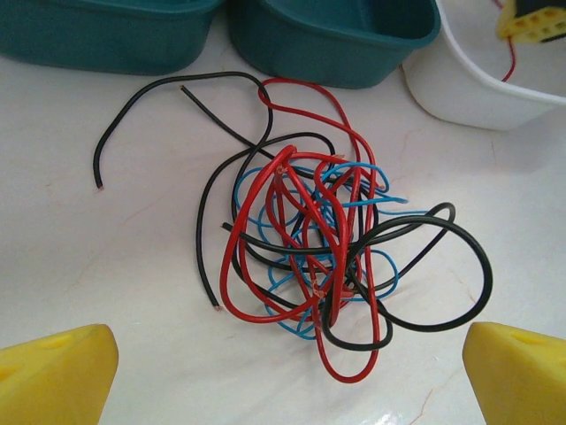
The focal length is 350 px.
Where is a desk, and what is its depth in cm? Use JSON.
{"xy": [107, 266], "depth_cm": 18.4}
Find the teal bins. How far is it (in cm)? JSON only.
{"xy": [336, 41], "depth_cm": 23.0}
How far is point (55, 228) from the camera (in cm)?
18.3
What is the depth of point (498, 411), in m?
0.080
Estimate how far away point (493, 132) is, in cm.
34.7
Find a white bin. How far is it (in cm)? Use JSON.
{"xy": [460, 96], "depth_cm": 28.7}
